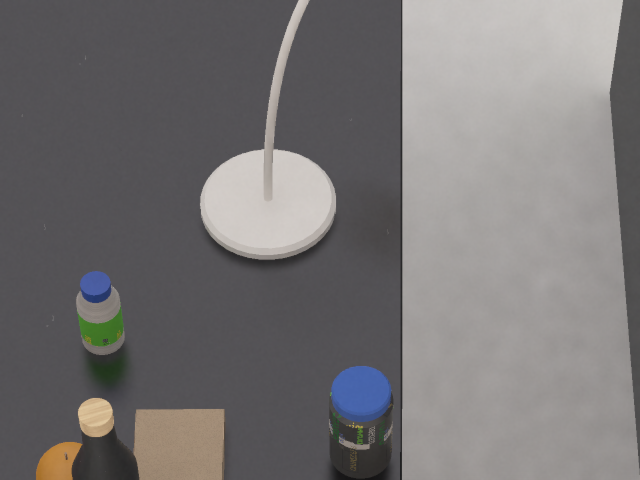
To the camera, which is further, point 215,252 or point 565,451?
point 565,451

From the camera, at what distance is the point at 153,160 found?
2.357 metres

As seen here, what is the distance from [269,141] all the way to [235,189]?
3.97 inches

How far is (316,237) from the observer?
2.271 m

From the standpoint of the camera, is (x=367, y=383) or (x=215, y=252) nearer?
(x=367, y=383)

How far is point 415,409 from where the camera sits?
3.098 metres

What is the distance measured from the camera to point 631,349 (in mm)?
3140

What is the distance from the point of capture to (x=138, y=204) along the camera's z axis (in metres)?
2.319

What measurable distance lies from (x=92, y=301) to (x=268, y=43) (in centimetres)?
46.5

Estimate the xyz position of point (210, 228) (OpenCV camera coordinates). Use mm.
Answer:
(-116, -12, 2279)

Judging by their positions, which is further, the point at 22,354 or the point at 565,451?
the point at 565,451

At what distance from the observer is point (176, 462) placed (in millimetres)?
2089

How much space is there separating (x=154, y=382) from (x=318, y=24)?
0.524 meters

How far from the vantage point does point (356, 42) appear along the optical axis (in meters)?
2.463

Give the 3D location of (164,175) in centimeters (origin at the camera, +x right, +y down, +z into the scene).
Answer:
(-17.0, -7.0, 234.3)

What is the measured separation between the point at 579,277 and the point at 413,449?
1.310 feet

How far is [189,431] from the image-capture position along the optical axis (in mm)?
2111
